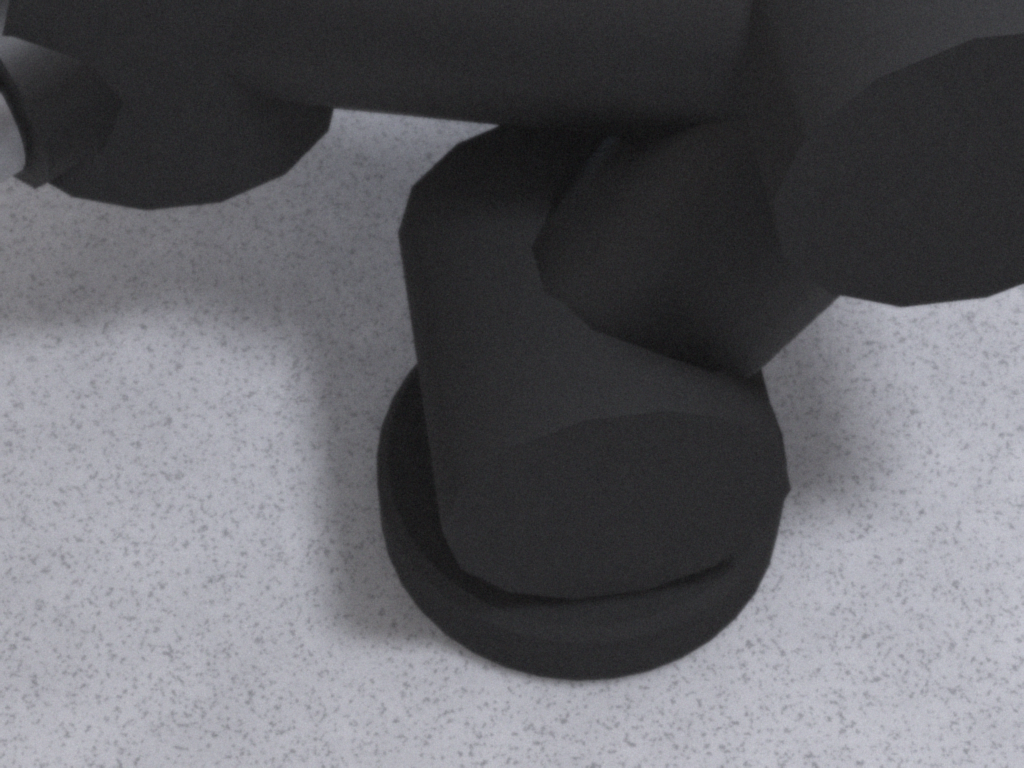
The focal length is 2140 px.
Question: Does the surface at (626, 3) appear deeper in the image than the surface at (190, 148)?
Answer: No

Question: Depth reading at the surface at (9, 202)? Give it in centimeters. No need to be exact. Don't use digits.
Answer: Eighty-three centimetres

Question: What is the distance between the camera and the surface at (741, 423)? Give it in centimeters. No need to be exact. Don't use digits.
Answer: Sixty-two centimetres

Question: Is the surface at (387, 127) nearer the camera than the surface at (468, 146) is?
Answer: No

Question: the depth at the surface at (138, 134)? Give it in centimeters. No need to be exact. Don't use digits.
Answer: Sixty-five centimetres

